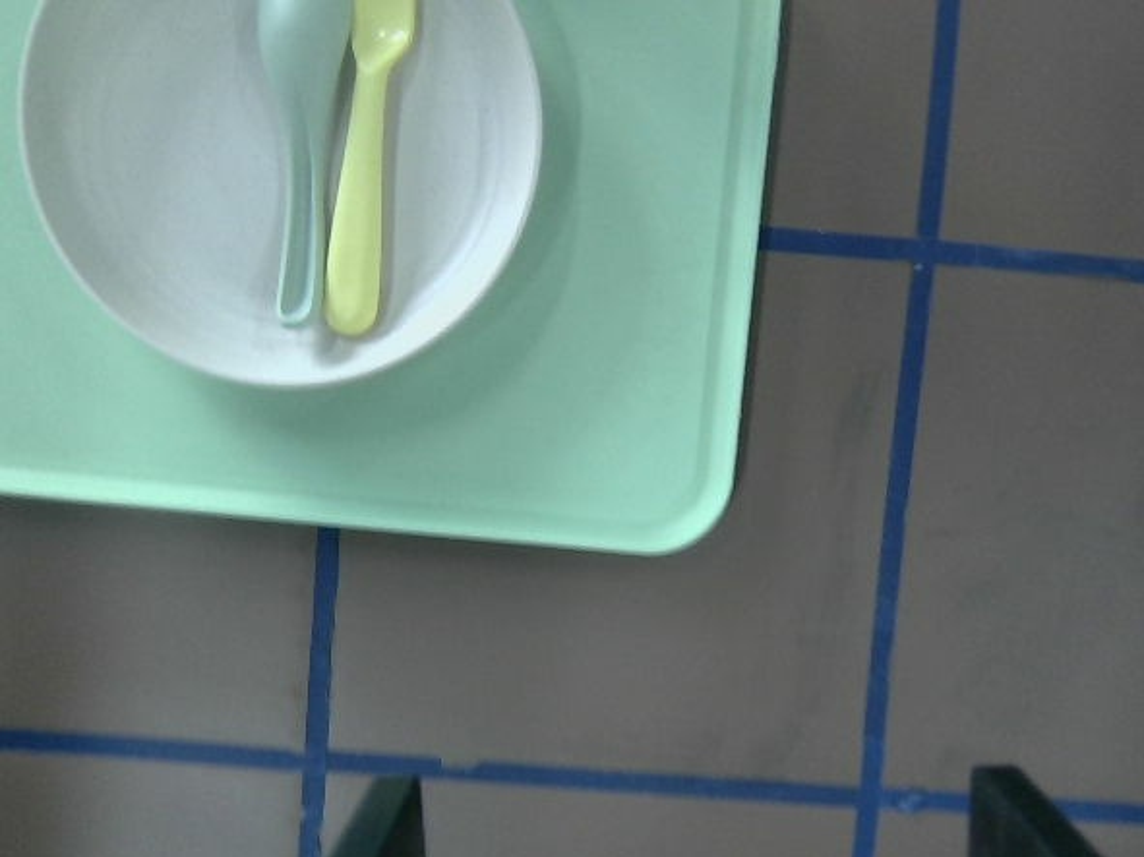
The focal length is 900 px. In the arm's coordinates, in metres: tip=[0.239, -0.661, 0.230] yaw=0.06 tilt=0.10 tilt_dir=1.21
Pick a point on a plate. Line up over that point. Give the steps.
Plate: pixel (157, 175)
Spot straight below the gripper: (636, 591)
Offset right in the picture ~ -0.193 m
Offset up in the picture ~ 0.179 m
Picture right, in the arm's axes = (cos(yaw), sin(yaw)) = (cos(0.06), sin(0.06)) = (0.998, 0.060)
Picture up, in the arm's axes = (-sin(yaw), cos(yaw)) = (-0.060, 0.998)
Move = offset right * picture right + offset up * picture up = -0.193 * (0.998, 0.060) + 0.179 * (-0.060, 0.998) = (-0.203, 0.167) m
New position = tip + move = (0.239, -0.661) + (-0.203, 0.167) = (0.036, -0.494) m
Length of the move = sqrt((-0.203)**2 + 0.167**2) = 0.263 m
Lined up before the move (within 0.02 m)? 0.263 >= 0.02, so no
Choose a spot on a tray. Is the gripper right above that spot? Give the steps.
Tray: pixel (620, 387)
Spot straight below the gripper: (636, 591)
Offset right in the picture ~ -0.005 m
Offset up in the picture ~ 0.087 m
Picture right, in the arm's axes = (cos(yaw), sin(yaw)) = (cos(0.06), sin(0.06)) = (0.998, 0.060)
Picture up, in the arm's axes = (-sin(yaw), cos(yaw)) = (-0.060, 0.998)
Move = offset right * picture right + offset up * picture up = -0.005 * (0.998, 0.060) + 0.087 * (-0.060, 0.998) = (-0.010, 0.087) m
New position = tip + move = (0.239, -0.661) + (-0.010, 0.087) = (0.229, -0.574) m
Length of the move = sqrt((-0.010)**2 + 0.087**2) = 0.088 m
Lined up (within 0.02 m)? 0.088 >= 0.02, so no
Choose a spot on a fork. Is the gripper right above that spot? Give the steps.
Fork: pixel (364, 175)
Spot straight below the gripper: (636, 591)
Offset right in the picture ~ -0.107 m
Offset up in the picture ~ 0.175 m
Picture right, in the arm's axes = (cos(yaw), sin(yaw)) = (cos(0.06), sin(0.06)) = (0.998, 0.060)
Picture up, in the arm's axes = (-sin(yaw), cos(yaw)) = (-0.060, 0.998)
Move = offset right * picture right + offset up * picture up = -0.107 * (0.998, 0.060) + 0.175 * (-0.060, 0.998) = (-0.117, 0.168) m
New position = tip + move = (0.239, -0.661) + (-0.117, 0.168) = (0.122, -0.493) m
Length of the move = sqrt((-0.117)**2 + 0.168**2) = 0.205 m
Lined up (within 0.02 m)? 0.205 >= 0.02, so no
